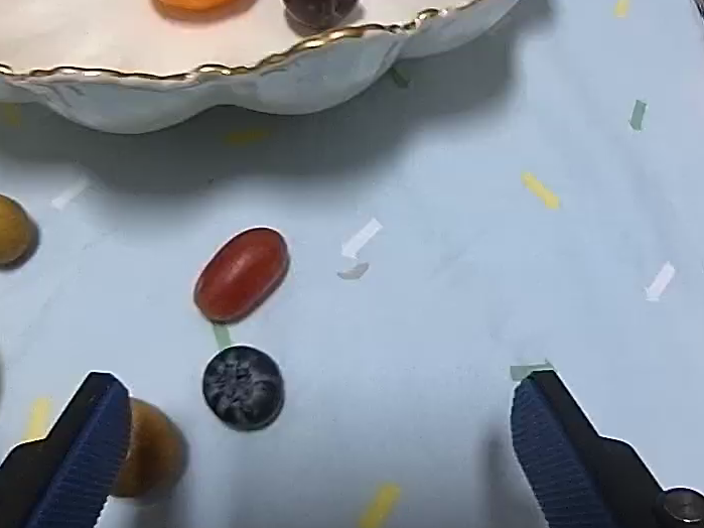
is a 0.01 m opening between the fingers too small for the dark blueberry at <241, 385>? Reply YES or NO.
YES
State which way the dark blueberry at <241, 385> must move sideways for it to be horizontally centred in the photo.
right
